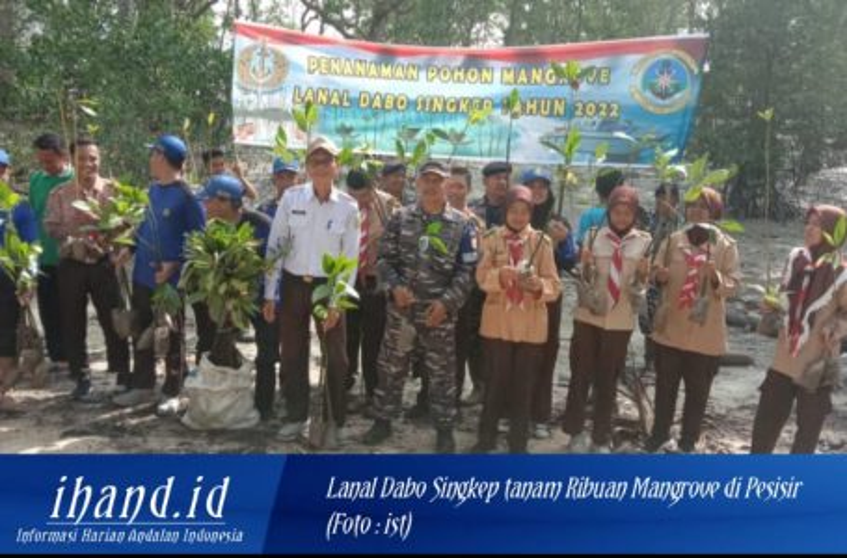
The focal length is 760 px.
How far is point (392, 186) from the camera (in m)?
5.01
